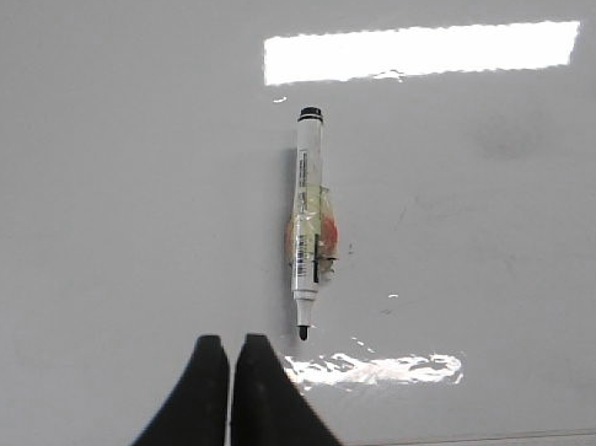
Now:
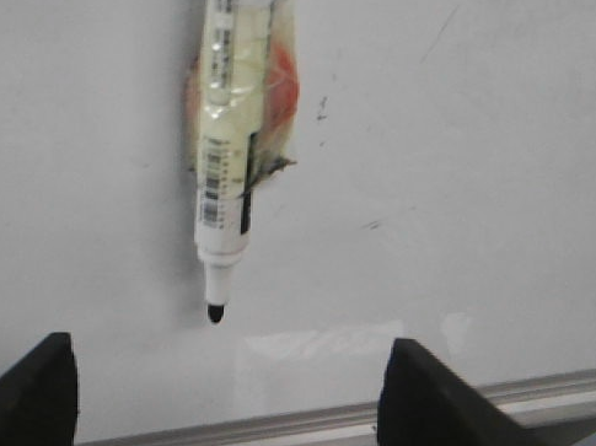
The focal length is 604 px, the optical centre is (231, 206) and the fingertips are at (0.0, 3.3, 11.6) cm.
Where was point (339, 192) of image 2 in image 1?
[365, 287]
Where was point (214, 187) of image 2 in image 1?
[301, 256]
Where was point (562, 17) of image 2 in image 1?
[459, 213]
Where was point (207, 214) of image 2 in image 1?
[298, 270]
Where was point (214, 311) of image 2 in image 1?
[302, 330]
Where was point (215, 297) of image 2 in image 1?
[303, 321]
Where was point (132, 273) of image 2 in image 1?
[258, 321]
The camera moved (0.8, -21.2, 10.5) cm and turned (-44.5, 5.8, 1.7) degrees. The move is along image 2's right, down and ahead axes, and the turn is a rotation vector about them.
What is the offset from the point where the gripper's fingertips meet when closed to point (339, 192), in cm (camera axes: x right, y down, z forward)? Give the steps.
Match in image 1: (365, 287)
Lens distortion: small
With the camera's turn undone = (365, 287) rotated by (44.5, -5.8, -1.7) degrees = (317, -248)
Shift in y = -248 - 192 = -440 px
Pixels from centre = -248 - 206 = -454 px
Depth = (focal length * move down - pixels from centre * move ahead) / shift = (604 * (-21.2) - (-454) * 10.5) / (-440) = (-12804.8 - (-4767)) / (-440) = -8037.8 / (-440) = 18.3 cm
Right of the camera = (x - centre x) * depth / focal length = (339 - 231) * 18.3 / 604 = 3.3 cm
Down from the camera = (y - centre y) * depth / focal length = (192 - 206) * 18.3 / 604 = -0.4 cm
From the fingertips = (right, down, depth) - fingertips = (3.3, -0.4, 18.3) - (0.0, 3.3, 11.6) = (3.3, -3.7, 6.7) cm
Between the fingers? no
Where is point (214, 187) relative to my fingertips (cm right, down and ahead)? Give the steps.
Match in image 1: (301, 256)
Lens distortion: small
With the camera's turn undone = (301, 256) rotated by (44.5, -5.8, -1.7) degrees = (241, -297)
Shift in y = -297 - 187 = -484 px
Pixels from centre = -297 - 206 = -503 px
Depth = (focal length * move down - pixels from centre * move ahead) / shift = (604 * (-21.2) - (-503) * 10.5) / (-484) = (-12804.8 - (-5281.5)) / (-484) = -7523.3 / (-484) = 15.5 cm
Right of the camera = (x - centre x) * depth / focal length = (214 - 231) * 15.5 / 604 = -0.4 cm
Down from the camera = (y - centre y) * depth / focal length = (187 - 206) * 15.5 / 604 = -0.5 cm
From the fingertips = (right, down, depth) - fingertips = (-0.4, -0.5, 15.5) - (0.0, 3.3, 11.6) = (-0.4, -3.8, 3.9) cm
Between the fingers? no
